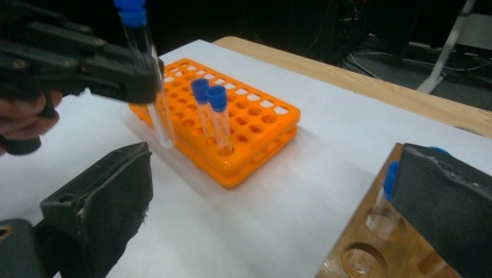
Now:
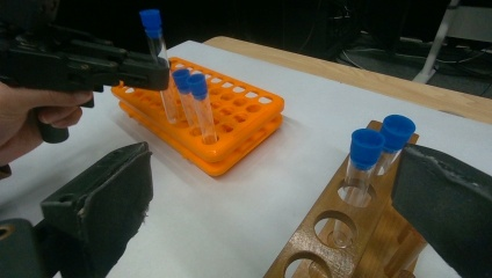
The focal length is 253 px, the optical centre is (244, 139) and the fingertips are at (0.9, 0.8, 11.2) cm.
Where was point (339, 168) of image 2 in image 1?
[366, 195]
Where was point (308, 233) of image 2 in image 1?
[337, 266]
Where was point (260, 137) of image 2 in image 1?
[275, 148]
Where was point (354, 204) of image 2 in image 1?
[384, 237]
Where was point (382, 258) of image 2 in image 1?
out of view
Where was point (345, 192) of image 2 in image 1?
[373, 223]
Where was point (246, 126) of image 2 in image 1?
[262, 138]
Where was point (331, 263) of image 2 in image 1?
out of view
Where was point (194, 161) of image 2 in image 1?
[207, 171]
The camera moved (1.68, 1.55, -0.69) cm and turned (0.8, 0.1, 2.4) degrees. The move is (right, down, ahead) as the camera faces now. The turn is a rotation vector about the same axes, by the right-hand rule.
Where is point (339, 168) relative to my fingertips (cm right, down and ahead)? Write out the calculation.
Match in image 1: (366, 195)
Lens distortion: small
With the camera's turn undone = (366, 195) rotated by (-0.8, -0.1, -2.4) degrees = (368, 193)
Parallax in x = 368 - 339 = 29 px
Pixels from centre = 368 - 244 = 124 px
Depth = (focal length · move right - pixels from centre · move ahead) / parallax = (253 · 1.68 - 124 · (-0.69)) / 29 = (425.04 - (-85.56)) / 29 = 510.6 / 29 = 17.6 cm
Right of the camera = (x - centre x) · depth / focal length = (339 - 244) · 17.6 / 253 = 6.6 cm
Down from the camera = (y - centre y) · depth / focal length = (168 - 139) · 17.6 / 253 = 2.0 cm
Offset = (right, down, depth) - fingertips = (6.6, 2.0, 17.6) - (0.9, 0.8, 11.2) = (5.7, 1.2, 6.4) cm
Between the fingers? no
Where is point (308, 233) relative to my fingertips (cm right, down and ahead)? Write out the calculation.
Match in image 1: (337, 266)
Lens distortion: small
With the camera's turn undone = (337, 266) rotated by (-0.8, -0.1, -2.4) degrees = (342, 266)
Parallax in x = 342 - 308 = 34 px
Pixels from centre = 342 - 244 = 98 px
Depth = (focal length · move right - pixels from centre · move ahead) / parallax = (253 · 1.68 - 98 · (-0.69)) / 34 = (425.04 - (-67.62)) / 34 = 492.66 / 34 = 14.5 cm
Right of the camera = (x - centre x) · depth / focal length = (308 - 244) · 14.5 / 253 = 3.7 cm
Down from the camera = (y - centre y) · depth / focal length = (233 - 139) · 14.5 / 253 = 5.4 cm
Offset = (right, down, depth) - fingertips = (3.7, 5.4, 14.5) - (0.9, 0.8, 11.2) = (2.8, 4.6, 3.3) cm
Between the fingers? no
